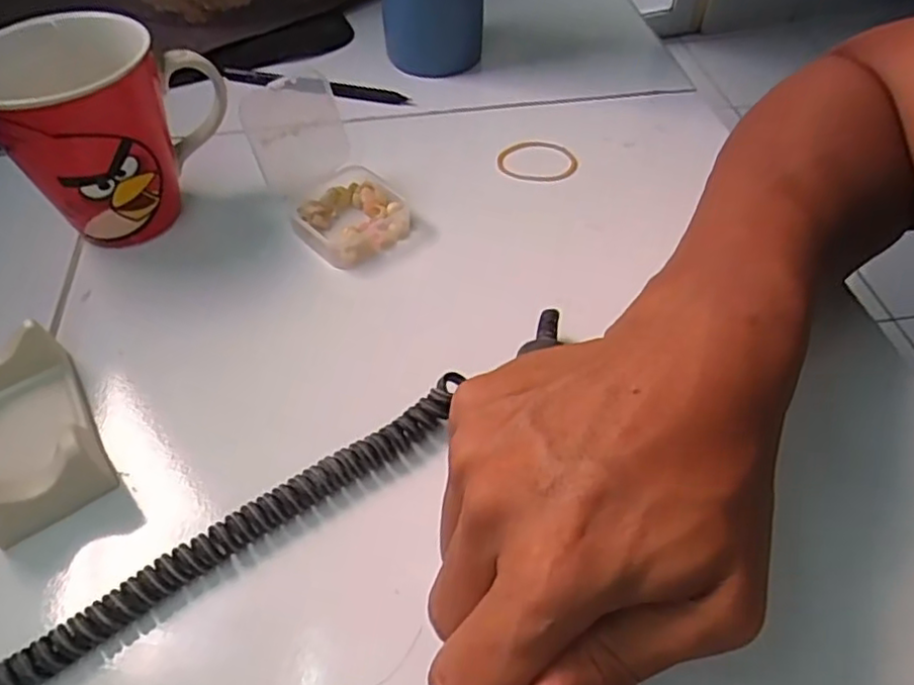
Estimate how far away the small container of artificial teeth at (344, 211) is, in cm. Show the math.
Opposite edges: (312, 249), (393, 190)
Actual span ~ 5.6 cm
Span in the image = sqrt((393 - 312)**2 + (249 - 190)**2) = 100 px
Focal length ~ 670 px
Distance = focal length * actual span / span in the image = 670 * 5.6 / 100 = 37.5 cm
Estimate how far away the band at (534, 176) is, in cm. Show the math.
Opposite edges: (496, 157), (578, 165)
Actual span ~ 5.2 cm
Span in the image = sqrt((578 - 496)**2 + (165 - 157)**2) = 82 px
Distance = focal length * actual span / span in the image = 670 * 5.2 / 82 = 42.5 cm
